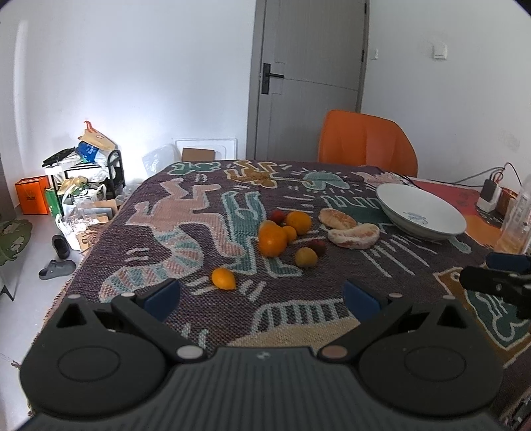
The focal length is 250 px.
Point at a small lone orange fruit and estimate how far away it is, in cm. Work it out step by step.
Position in the image: (223, 278)
Edge pixels: (210, 278), (235, 278)
Size in the image = 235 - 210 = 25 px
Physical size ~ 2.7 cm
Distance = focal length * physical size / size in the image = 250 * 2.7 / 25 = 27.0 cm
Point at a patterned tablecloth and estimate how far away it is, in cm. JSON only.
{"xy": [206, 239], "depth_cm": 33.3}
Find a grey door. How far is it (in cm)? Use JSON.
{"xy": [308, 76], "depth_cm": 155.5}
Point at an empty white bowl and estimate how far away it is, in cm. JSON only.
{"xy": [419, 211], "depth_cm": 45.3}
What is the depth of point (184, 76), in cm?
145.6
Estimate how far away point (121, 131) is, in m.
1.57
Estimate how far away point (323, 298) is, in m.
0.25
